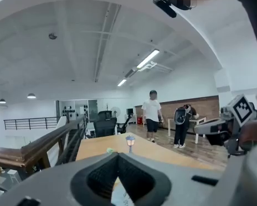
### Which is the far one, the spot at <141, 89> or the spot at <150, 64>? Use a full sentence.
For the spot at <141, 89> versus the spot at <150, 64>, the deeper object is the spot at <141, 89>.

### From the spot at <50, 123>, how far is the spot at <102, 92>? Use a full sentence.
A string stretched from the spot at <50, 123> to the spot at <102, 92> would measure 3.97 m.

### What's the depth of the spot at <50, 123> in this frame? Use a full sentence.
The spot at <50, 123> has a depth from the camera of 3.77 m.

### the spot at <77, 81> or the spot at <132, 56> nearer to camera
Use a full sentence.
Comparing the spot at <77, 81> with the spot at <132, 56>, the nearer to the camera is the spot at <132, 56>.

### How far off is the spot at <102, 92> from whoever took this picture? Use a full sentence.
Relative to the camera, the spot at <102, 92> sits at a depth of 5.46 m.

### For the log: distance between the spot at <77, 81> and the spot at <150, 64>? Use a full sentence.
From the spot at <77, 81> to the spot at <150, 64> it is 4.49 m.

